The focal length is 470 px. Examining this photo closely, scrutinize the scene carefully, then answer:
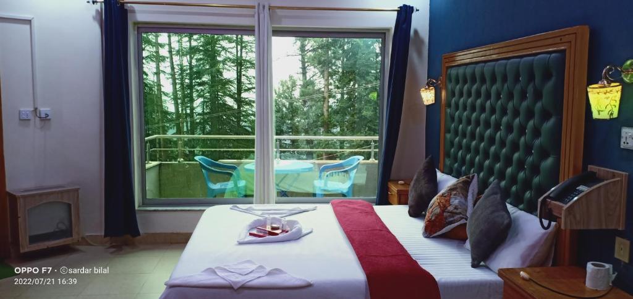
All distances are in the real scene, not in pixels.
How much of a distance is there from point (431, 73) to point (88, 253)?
3.56 m

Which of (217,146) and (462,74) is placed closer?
(462,74)

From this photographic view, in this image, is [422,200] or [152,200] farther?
[152,200]

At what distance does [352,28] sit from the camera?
15.0 feet

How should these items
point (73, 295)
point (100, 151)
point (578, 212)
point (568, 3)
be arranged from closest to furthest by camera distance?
point (578, 212) < point (568, 3) < point (73, 295) < point (100, 151)

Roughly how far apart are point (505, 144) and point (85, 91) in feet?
11.8

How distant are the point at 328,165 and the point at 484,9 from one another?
2.16 m

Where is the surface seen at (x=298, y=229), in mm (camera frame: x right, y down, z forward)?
(-115, 501, 2930)

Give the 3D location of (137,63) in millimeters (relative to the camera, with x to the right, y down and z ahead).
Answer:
(-1710, -821, 4457)

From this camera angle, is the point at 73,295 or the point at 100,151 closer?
the point at 73,295

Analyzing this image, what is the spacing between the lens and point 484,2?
10.9 ft

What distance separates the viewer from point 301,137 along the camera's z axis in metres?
4.71

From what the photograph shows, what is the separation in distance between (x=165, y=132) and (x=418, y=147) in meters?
2.52

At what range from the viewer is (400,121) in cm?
447

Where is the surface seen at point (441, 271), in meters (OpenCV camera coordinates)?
(0.65, 0.63, 2.42)

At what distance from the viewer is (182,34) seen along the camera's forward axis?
450 cm

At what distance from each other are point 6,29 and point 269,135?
94.9 inches

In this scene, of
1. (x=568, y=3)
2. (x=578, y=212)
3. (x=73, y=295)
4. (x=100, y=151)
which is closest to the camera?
(x=578, y=212)

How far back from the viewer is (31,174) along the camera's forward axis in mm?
4176

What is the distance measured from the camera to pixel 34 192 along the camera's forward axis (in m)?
3.97

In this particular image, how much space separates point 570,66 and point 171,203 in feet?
12.2

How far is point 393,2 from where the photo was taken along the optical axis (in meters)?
4.46

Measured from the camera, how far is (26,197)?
390 centimetres
